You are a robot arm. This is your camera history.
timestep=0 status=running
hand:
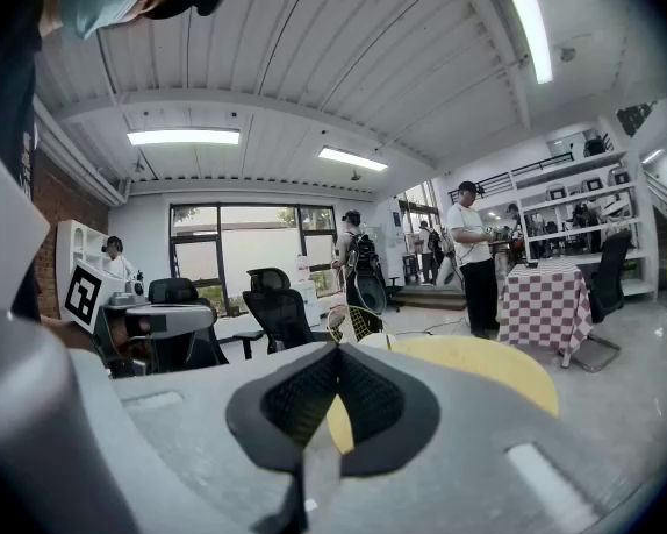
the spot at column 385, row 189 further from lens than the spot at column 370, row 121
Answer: yes
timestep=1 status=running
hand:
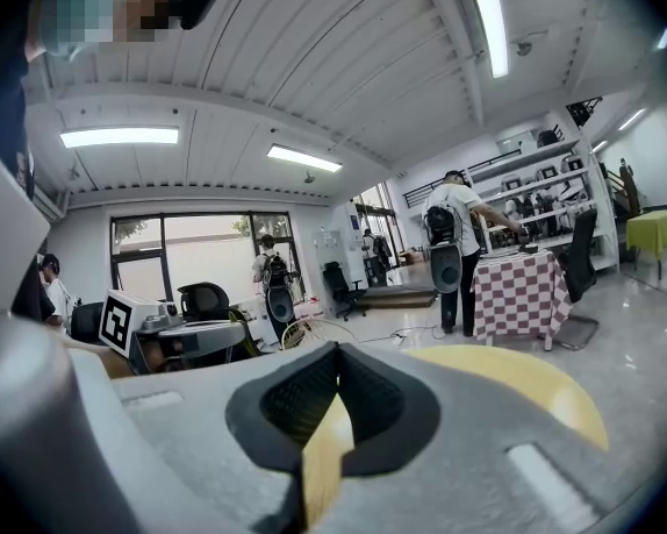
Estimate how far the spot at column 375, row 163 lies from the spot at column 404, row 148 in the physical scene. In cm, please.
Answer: 77
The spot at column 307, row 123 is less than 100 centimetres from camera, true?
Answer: no
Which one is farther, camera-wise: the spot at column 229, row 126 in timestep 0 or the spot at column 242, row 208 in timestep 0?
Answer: spot at column 242, row 208 in timestep 0
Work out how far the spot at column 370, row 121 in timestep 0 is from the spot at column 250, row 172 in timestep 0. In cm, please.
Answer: 231
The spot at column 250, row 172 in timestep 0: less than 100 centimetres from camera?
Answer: no
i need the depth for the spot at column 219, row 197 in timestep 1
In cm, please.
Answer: 283
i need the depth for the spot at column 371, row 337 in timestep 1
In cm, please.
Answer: 232
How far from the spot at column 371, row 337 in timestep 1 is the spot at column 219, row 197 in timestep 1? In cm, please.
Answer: 357
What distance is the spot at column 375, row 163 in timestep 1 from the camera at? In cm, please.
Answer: 300
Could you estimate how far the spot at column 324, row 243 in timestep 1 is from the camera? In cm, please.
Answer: 405
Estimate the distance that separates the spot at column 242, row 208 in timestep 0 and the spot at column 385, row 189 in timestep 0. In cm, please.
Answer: 367
